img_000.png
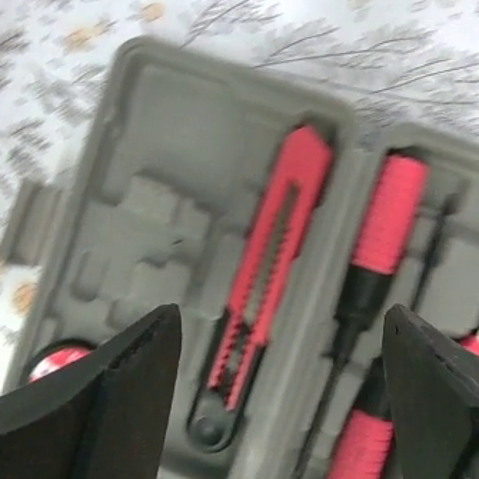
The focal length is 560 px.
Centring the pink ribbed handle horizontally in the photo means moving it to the left.
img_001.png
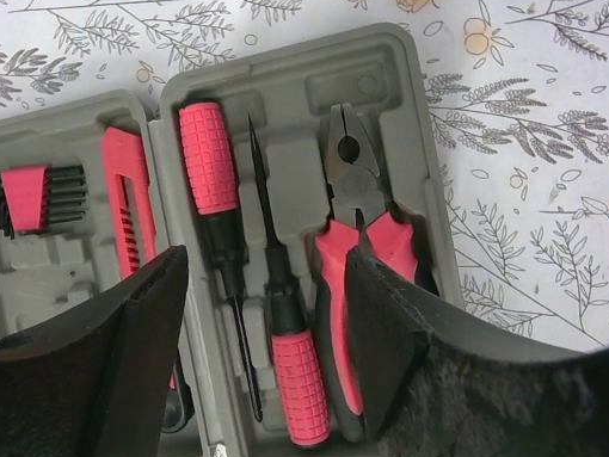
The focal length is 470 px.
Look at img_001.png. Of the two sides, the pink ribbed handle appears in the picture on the left.
